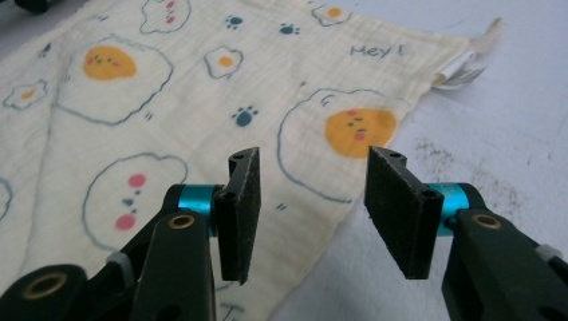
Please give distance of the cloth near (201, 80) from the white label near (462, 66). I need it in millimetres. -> Estimated: 160 mm.
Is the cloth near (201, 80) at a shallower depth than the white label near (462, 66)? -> Nope.
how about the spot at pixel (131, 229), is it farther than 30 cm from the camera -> Nope.
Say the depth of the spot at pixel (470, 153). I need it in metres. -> 0.139 m from the camera.
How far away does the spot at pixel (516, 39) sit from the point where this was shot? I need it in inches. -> Estimated at 7.1 in.
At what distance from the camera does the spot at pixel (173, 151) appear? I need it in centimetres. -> It's roughly 16.1 cm from the lens.
